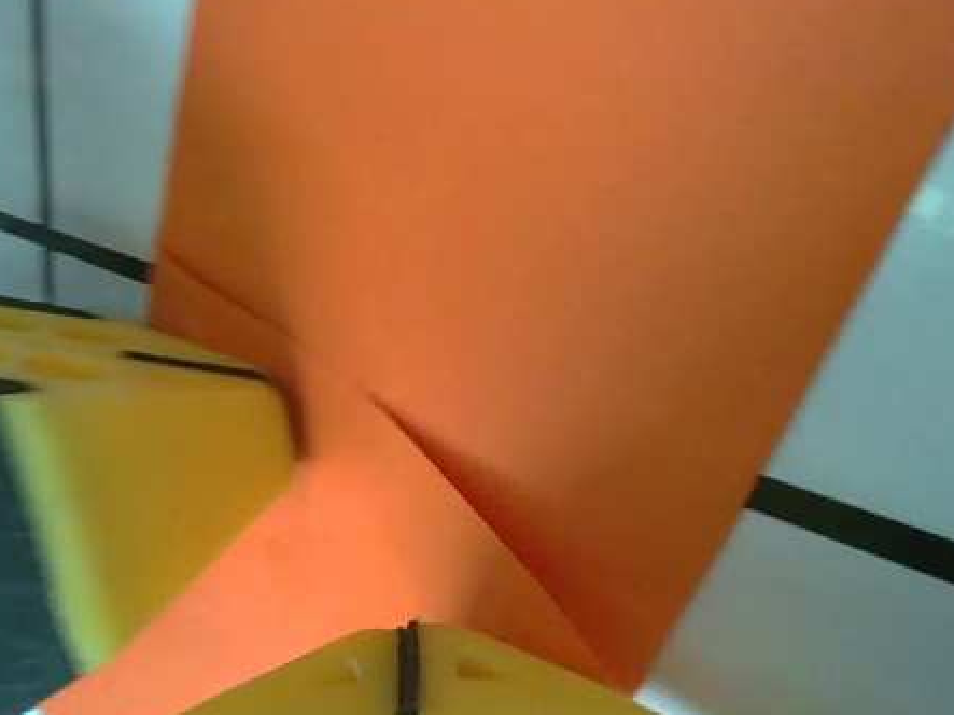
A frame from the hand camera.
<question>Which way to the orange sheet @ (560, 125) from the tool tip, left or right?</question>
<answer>right</answer>
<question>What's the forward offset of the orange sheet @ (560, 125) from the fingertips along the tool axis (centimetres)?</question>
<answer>Close to 2 centimetres.</answer>
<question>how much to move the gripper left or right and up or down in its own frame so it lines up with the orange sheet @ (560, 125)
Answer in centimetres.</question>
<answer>The gripper should go 2 centimetres to the right and 5 centimetres up.</answer>
